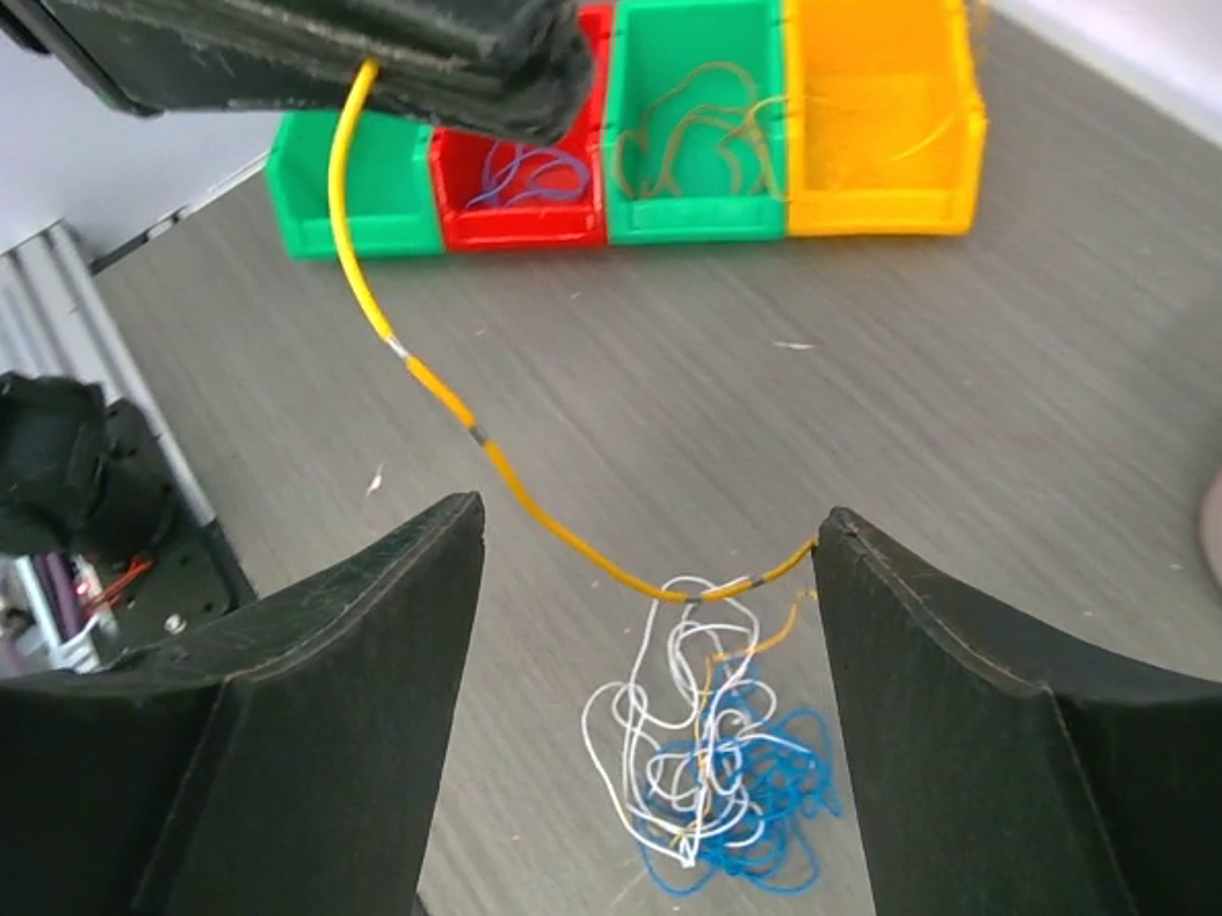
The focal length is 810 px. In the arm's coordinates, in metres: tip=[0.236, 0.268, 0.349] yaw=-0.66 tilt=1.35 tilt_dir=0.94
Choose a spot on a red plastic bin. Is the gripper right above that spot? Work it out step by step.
Red plastic bin: pixel (545, 222)
Where the gripper would land: (730, 730)
Offset right in the picture ≈ -0.114 m
Offset up in the picture ≈ 0.326 m
Picture right, in the arm's axes = (cos(yaw), sin(yaw)) = (cos(-0.66), sin(-0.66)) = (0.790, -0.613)
Picture up, in the arm's axes = (-sin(yaw), cos(yaw)) = (0.613, 0.790)
Move = offset right × picture right + offset up × picture up = -0.114 × (0.790, -0.613) + 0.326 × (0.613, 0.790) = (0.110, 0.327) m
Target = tip + move = (0.236, 0.268) + (0.110, 0.327) = (0.346, 0.595) m
Distance to move = √(0.110² + 0.327²) = 0.345 m
Lined up (within 0.02 m)? 0.345 ≥ 0.02, so no
